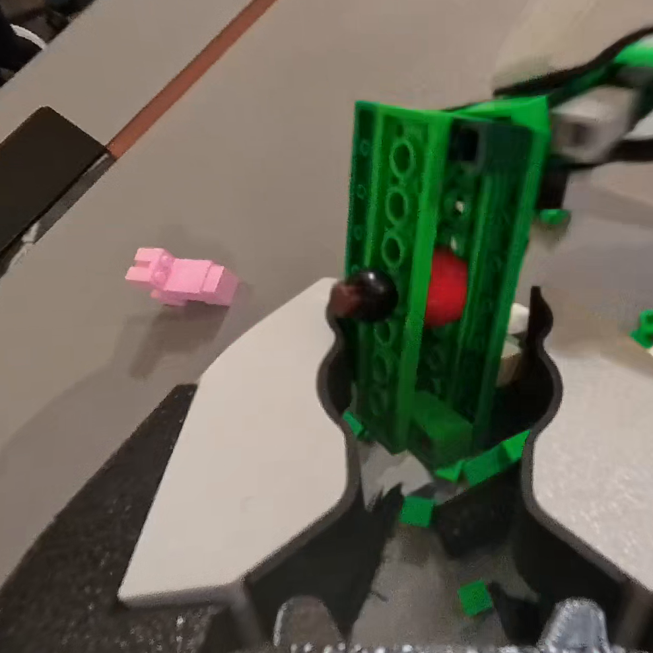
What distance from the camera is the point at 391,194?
9.6 cm

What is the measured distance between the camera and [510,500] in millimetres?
153

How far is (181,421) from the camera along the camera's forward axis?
0.299ft

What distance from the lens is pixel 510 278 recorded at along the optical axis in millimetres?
93

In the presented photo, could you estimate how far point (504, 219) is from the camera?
92mm

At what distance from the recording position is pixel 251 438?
0.282 ft

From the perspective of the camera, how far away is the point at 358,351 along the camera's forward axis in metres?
0.111

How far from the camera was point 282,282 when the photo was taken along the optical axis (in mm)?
243

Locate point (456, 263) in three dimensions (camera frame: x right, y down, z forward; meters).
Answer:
(0.026, -0.012, 0.098)

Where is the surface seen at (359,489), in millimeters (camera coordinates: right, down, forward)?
(6, 23, 75)

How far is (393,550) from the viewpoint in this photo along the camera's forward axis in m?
0.171

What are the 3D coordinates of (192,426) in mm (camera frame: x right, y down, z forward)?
(-19, 16, 90)
